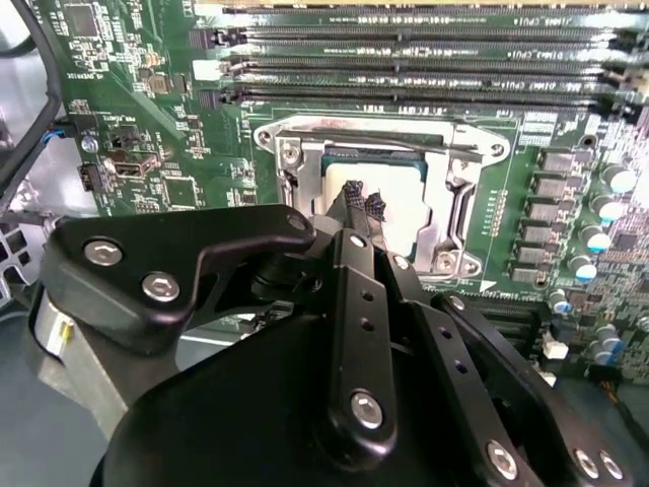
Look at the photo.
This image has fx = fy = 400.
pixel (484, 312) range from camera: 19.2 cm
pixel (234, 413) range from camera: 6.1 cm
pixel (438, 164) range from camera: 15.8 cm
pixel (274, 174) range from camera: 18.0 cm
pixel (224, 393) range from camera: 6.3 cm
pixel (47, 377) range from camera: 7.9 cm
